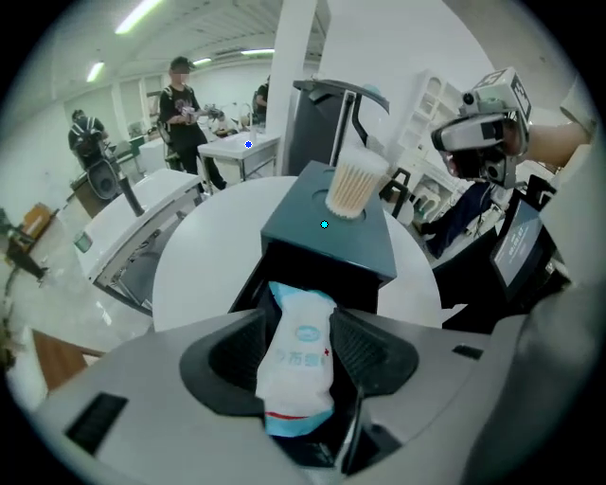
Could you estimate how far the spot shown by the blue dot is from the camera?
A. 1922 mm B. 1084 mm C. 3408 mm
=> B
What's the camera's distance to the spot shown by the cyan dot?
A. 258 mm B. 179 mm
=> B
